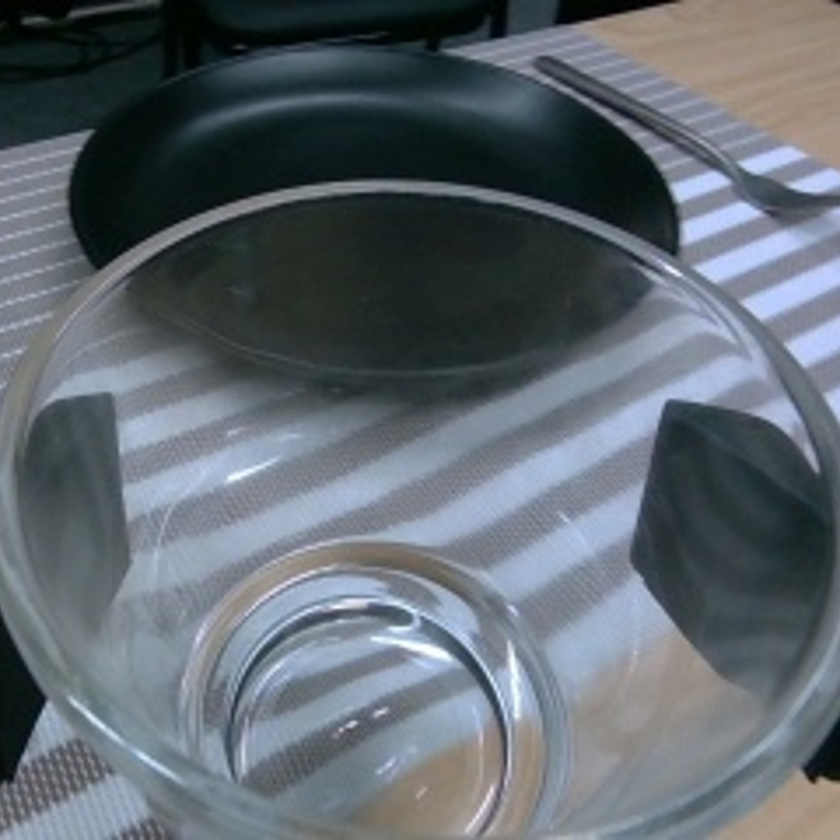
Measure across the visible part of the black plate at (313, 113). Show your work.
Physical size ≈ 20.9 cm
Opposite edges: (77, 158), (633, 145)
Apparent size = √((633 - 77)² + (158 - 145)²) = 556 px
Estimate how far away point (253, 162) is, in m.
0.308
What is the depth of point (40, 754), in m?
0.164
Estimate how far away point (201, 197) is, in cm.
29.1
